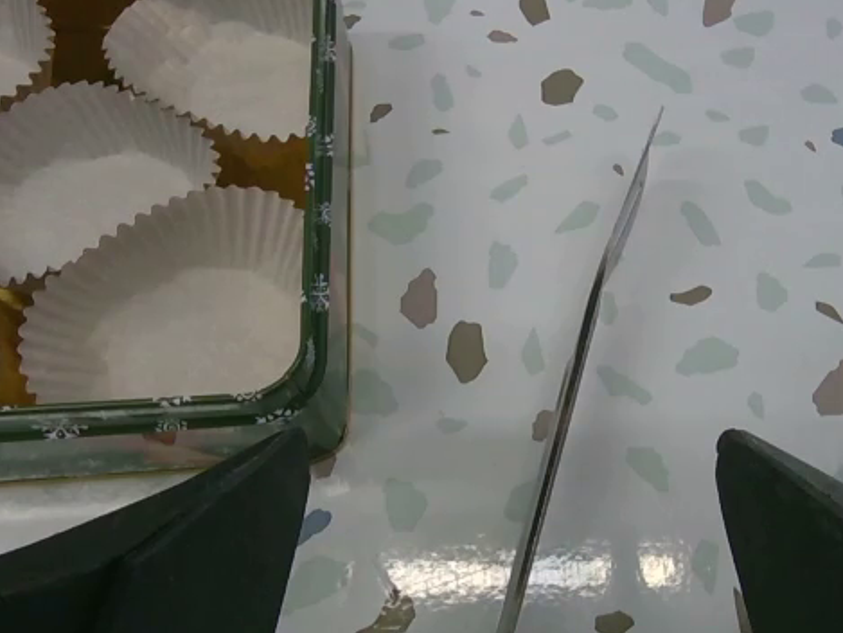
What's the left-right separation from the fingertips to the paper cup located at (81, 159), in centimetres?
The left/right displacement of the paper cup located at (81, 159) relative to the tool tip is 13.2 centimetres to the left.

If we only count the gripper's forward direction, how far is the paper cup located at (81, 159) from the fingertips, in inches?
For the fingertips to be even with the paper cup located at (81, 159), the arm must advance 4.0 inches.

